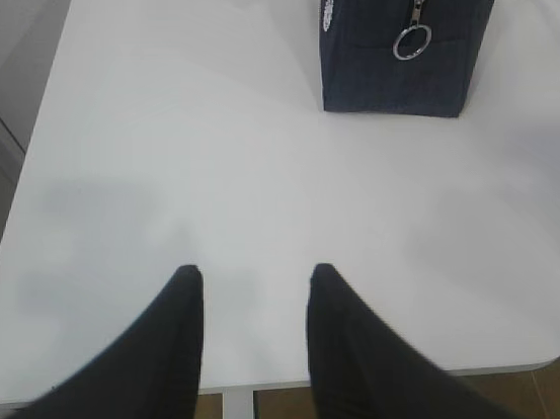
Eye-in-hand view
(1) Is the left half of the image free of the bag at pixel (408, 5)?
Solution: yes
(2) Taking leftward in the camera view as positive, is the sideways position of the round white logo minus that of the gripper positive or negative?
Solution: negative
